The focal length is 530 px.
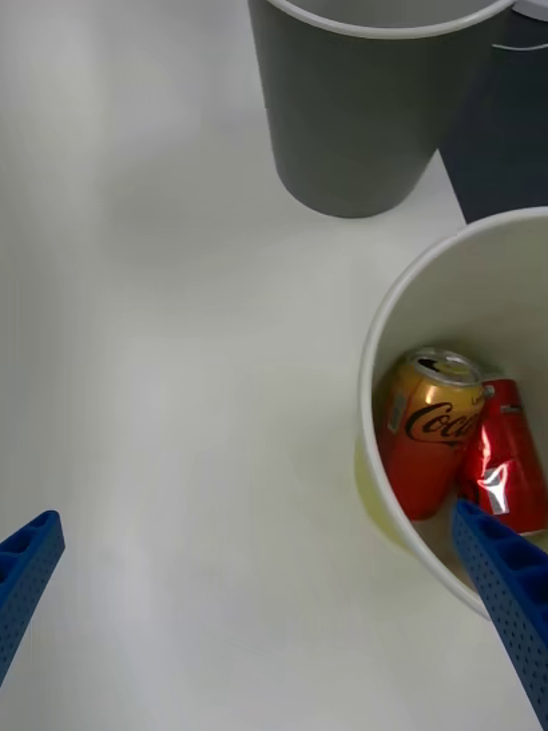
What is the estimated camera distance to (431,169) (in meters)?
0.555

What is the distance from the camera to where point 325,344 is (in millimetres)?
493

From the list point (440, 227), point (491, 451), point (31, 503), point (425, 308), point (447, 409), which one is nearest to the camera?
point (425, 308)

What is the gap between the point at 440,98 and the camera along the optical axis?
1.253 feet

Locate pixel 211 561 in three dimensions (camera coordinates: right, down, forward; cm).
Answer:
(-5.1, 16.3, 43.2)

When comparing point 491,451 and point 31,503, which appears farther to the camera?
point 31,503

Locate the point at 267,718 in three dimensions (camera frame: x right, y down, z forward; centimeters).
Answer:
(-0.5, 27.0, 39.5)

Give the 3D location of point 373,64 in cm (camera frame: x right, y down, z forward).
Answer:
(6.4, -19.3, 33.7)

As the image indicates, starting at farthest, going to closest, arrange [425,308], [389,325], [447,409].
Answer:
[447,409]
[425,308]
[389,325]

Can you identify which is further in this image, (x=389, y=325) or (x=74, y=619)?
(x=74, y=619)

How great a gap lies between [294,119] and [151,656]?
44.7 cm

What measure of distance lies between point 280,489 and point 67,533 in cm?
18.4

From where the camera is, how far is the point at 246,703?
1.308 feet

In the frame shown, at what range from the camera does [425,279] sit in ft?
0.922

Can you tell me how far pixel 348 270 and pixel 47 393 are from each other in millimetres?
308

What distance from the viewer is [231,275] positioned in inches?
20.47

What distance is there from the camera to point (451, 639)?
411mm

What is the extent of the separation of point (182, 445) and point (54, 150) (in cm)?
36.2

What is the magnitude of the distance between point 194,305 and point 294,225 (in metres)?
0.133

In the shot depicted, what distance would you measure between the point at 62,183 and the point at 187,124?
0.153 metres

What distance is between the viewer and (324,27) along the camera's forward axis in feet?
1.028

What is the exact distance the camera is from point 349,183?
1.576 feet

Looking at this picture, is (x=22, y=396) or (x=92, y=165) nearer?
(x=22, y=396)
